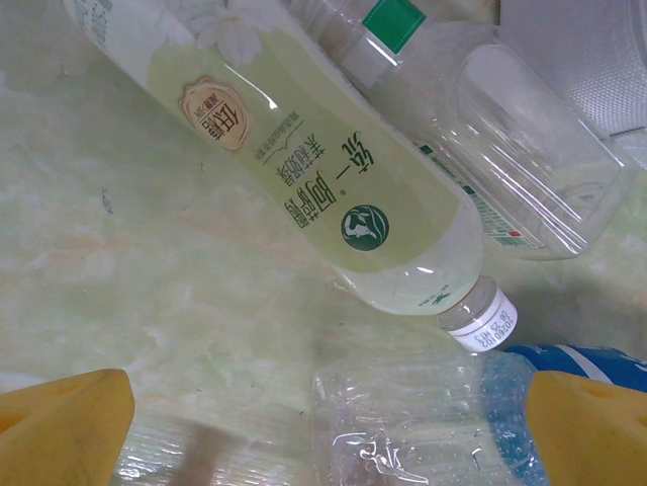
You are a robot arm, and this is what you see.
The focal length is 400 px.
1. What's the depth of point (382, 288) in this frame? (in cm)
Depth: 14.8 cm.
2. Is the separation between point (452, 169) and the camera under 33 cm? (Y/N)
Y
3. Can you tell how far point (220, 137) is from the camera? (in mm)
Point (220, 137) sits about 145 mm away.
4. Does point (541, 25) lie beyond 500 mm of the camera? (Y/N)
N
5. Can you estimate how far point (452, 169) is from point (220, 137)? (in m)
About 0.097 m.
